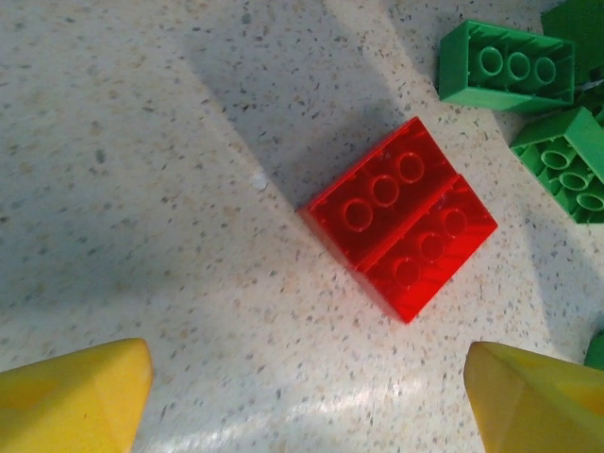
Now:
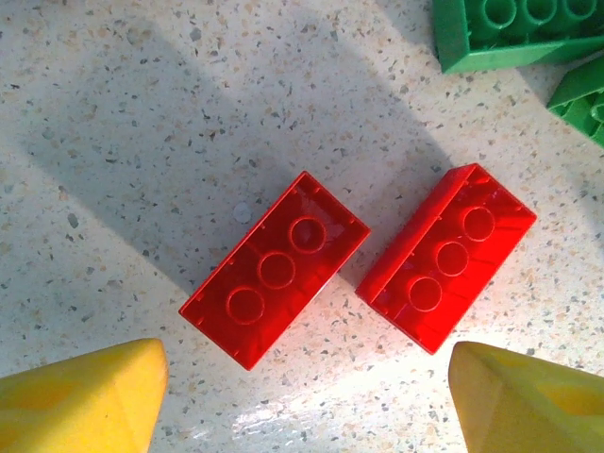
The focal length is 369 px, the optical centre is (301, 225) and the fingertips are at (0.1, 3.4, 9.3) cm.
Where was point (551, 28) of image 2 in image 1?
[522, 86]
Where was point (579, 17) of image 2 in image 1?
[543, 82]
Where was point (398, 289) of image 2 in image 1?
[386, 266]
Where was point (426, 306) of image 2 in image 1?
[406, 283]
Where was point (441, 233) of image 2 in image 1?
[425, 226]
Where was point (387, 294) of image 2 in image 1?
[377, 269]
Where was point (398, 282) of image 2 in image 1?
[387, 261]
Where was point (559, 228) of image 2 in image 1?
[506, 245]
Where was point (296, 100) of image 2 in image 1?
[321, 95]
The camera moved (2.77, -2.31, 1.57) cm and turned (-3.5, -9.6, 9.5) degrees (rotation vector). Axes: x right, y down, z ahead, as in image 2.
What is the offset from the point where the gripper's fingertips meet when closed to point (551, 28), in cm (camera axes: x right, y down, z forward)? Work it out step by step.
Match in image 1: (522, 86)
Lens distortion: small
With the camera's turn undone = (522, 86) rotated by (3.5, 9.6, -9.5) degrees = (591, -6)
Disparity in x = 591 - 551 = 40 px
Pixels from centre = 591 - 301 = 290 px
Depth = (focal length * move right - pixels from centre * move ahead) / disparity = (369 * 2.77 - 290 * 1.57) / 40 = (1022.13 - 455.3) / 40 = 566.83 / 40 = 14.2 cm
Right of the camera: about 9.8 cm
Down from the camera: about -7.7 cm
From the fingertips = (right, down, depth) - fingertips = (9.8, -7.7, 14.2) - (0.1, 3.4, 9.3) = (9.7, -11.1, 4.9) cm
Would the fingertips close on that exact spot? no
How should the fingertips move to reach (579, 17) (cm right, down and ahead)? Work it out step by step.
Match in image 1: (543, 82)
Lens distortion: small
With the camera's turn undone = (543, 82) rotated by (3.5, 9.6, -9.5) degrees = (618, -17)
Disparity in x = 618 - 579 = 39 px
Pixels from centre = 618 - 301 = 317 px
Depth = (focal length * move right - pixels from centre * move ahead) / disparity = (369 * 2.77 - 317 * 1.57) / 39 = (1022.13 - 497.69) / 39 = 524.44 / 39 = 13.4 cm
Right of the camera: about 10.2 cm
Down from the camera: about -7.7 cm
From the fingertips = (right, down, depth) - fingertips = (10.2, -7.7, 13.4) - (0.1, 3.4, 9.3) = (10.1, -11.1, 4.1) cm
Would the fingertips close on that exact spot? no
